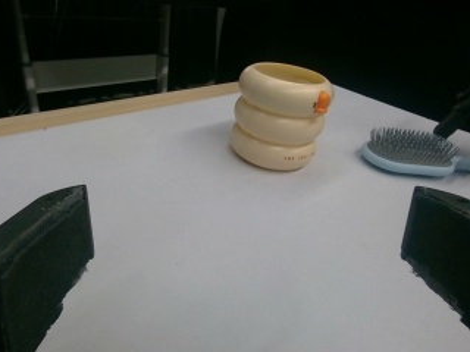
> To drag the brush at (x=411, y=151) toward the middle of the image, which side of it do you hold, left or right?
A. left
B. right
A
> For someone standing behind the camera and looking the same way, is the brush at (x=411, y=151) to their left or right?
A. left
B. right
B
